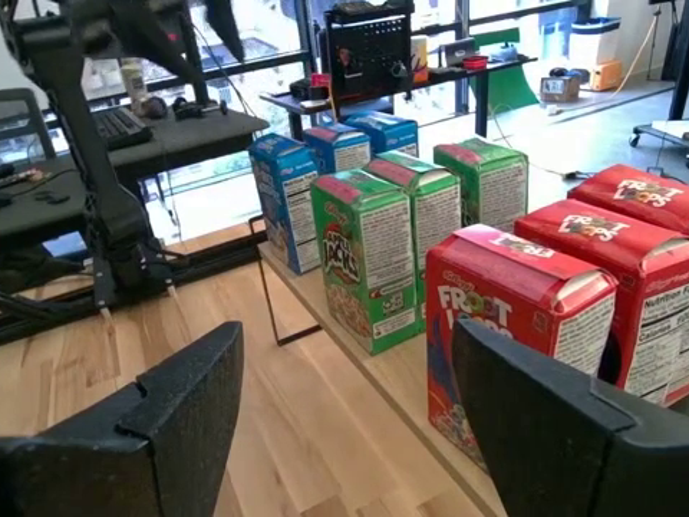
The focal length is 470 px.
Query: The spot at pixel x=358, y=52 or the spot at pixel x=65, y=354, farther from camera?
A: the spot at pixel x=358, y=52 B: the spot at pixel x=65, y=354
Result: A
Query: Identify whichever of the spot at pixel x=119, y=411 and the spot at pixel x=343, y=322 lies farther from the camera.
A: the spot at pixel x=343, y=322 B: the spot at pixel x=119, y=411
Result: A
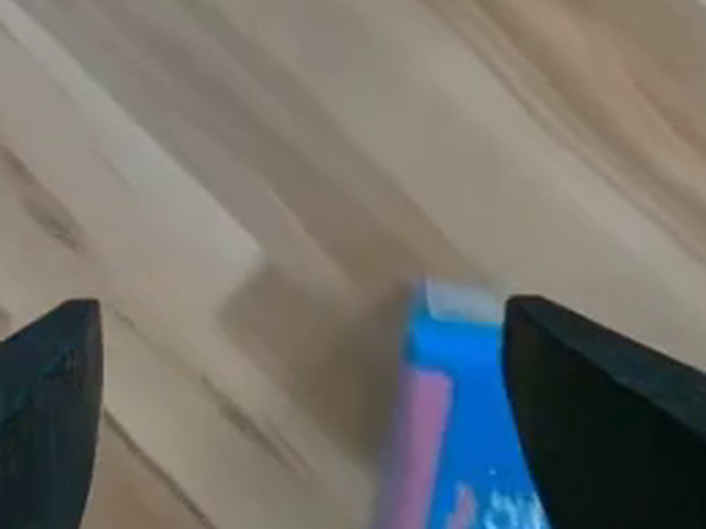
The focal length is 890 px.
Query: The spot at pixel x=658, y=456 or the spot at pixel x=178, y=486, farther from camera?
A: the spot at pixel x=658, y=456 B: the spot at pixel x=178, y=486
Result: B
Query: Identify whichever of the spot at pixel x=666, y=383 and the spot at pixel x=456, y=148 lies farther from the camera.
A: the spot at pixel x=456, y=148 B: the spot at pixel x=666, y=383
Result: A
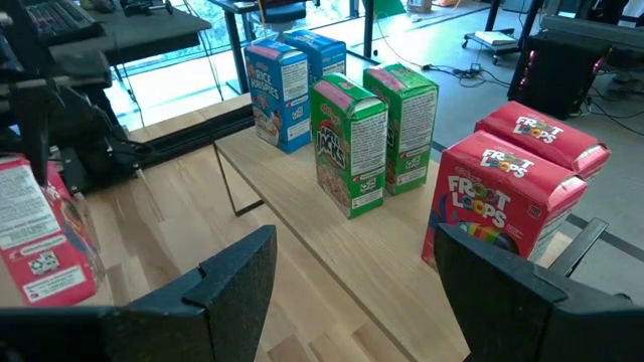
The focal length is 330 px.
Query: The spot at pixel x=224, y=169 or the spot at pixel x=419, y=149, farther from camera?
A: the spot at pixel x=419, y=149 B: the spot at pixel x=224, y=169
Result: B
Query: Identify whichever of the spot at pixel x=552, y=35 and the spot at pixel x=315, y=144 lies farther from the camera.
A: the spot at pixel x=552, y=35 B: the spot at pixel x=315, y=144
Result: A
